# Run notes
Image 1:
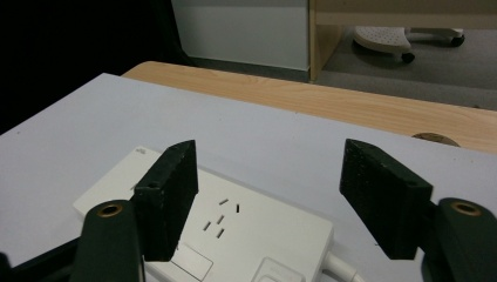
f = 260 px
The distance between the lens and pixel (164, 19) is 4.1 feet.
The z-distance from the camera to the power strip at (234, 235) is 0.6 feet.
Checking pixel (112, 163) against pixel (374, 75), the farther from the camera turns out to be pixel (374, 75).
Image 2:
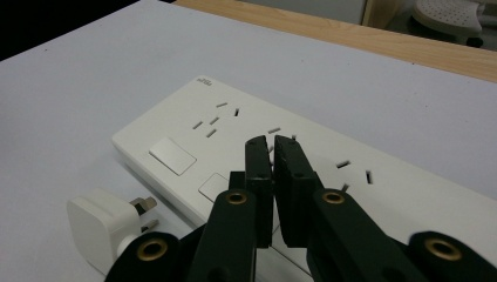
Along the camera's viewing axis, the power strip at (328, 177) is 0.4 feet out.
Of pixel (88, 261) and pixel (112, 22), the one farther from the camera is pixel (112, 22).
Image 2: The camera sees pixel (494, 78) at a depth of 0.8 feet.
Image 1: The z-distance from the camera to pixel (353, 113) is 1.1 feet.
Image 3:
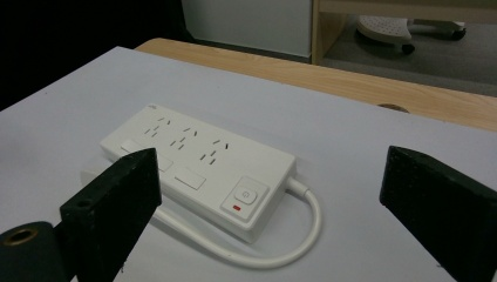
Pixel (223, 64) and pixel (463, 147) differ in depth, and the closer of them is pixel (463, 147).
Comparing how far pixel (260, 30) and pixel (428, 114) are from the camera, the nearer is pixel (428, 114).
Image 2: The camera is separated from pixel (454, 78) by 0.7 feet.
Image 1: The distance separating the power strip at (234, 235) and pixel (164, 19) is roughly 4.3 feet.
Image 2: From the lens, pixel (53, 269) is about 0.4 feet away.
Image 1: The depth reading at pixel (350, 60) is 5.1 feet.
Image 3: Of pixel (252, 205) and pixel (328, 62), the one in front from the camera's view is pixel (252, 205).
